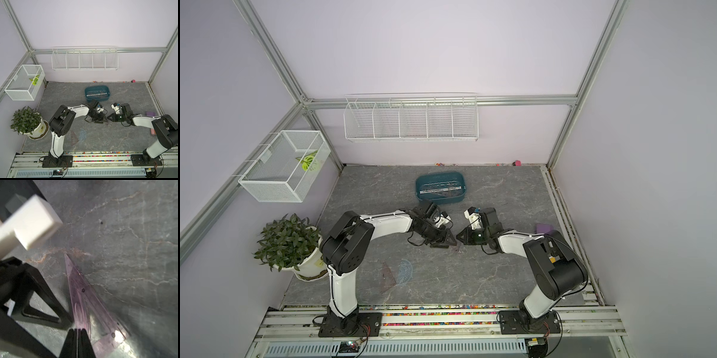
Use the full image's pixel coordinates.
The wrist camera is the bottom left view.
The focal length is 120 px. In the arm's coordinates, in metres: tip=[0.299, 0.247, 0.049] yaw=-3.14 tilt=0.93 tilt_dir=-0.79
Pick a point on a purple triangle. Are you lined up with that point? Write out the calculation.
Purple triangle: pixel (81, 297)
Going straight down, the gripper lands at: (103, 325)
Gap right in the picture ≈ -0.028 m
Gap up in the picture ≈ 0.024 m
Picture right, in the arm's axes = (cos(yaw), sin(yaw)) = (cos(-3.14), sin(-3.14)) = (-1.000, -0.002)
Picture up, in the arm's axes = (-sin(yaw), cos(yaw)) = (0.002, -1.000)
Move = gap right × picture right + gap up × picture up = -0.028 × (-1.000, -0.002) + 0.024 × (0.002, -1.000) = (0.028, -0.024) m
Goal = tip + move = (0.299, 0.247) + (0.028, -0.024) = (0.327, 0.223) m
Length of the move = √(0.028² + (-0.024)²) = 0.037 m
Lined up (within 0.02 m)? 0.037 ≥ 0.02, so no
